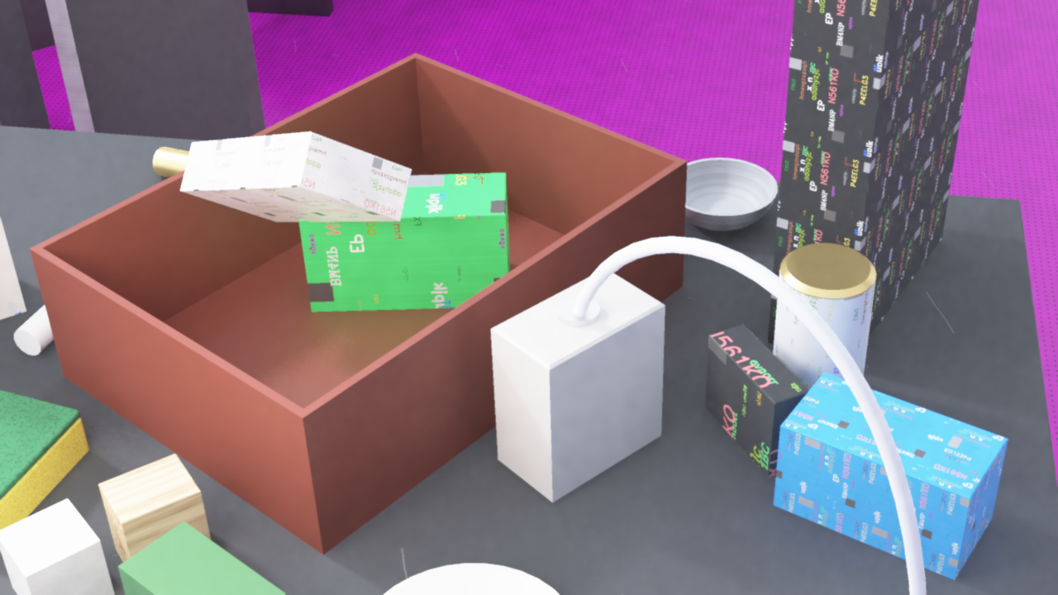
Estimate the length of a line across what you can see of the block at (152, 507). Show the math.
True size ≈ 6.0 cm
Endpoints: (108, 519), (201, 494)
Apparent size = √((201 − 108)² + (519 − 494)²) = 96 px
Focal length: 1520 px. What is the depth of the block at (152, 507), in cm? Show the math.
Depth = focal length × true size / apparent size = 1520 × 6.0 / 96 = 95.0 cm
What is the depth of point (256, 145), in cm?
109.3
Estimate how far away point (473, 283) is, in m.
1.219
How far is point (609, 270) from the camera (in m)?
0.920
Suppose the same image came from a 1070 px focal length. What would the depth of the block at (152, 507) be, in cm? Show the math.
Depth = focal length × true size / apparent size = 1070 × 6.0 / 96 = 66.9 cm
